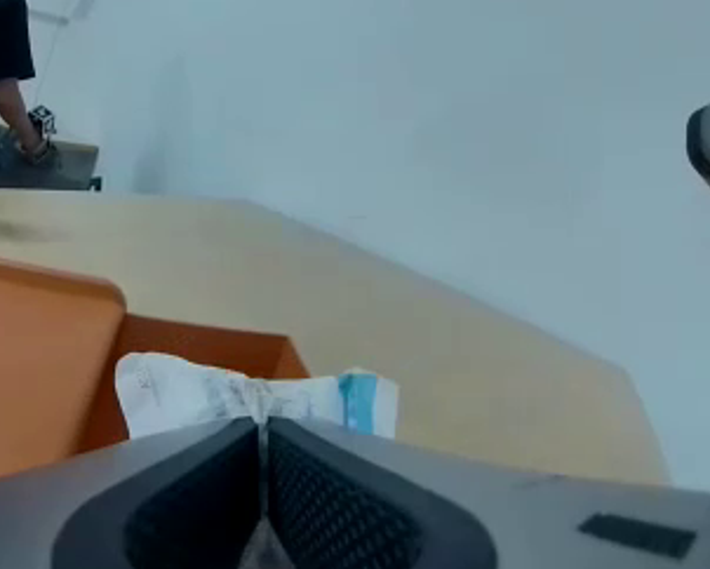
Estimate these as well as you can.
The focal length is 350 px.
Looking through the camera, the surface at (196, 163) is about 1148 millimeters away.
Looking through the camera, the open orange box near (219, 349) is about 225 millimeters away.
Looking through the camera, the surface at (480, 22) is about 682 millimeters away.
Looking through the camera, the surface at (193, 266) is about 441 millimeters away.
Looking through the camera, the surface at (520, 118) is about 689 millimeters away.
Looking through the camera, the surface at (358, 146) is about 859 millimeters away.
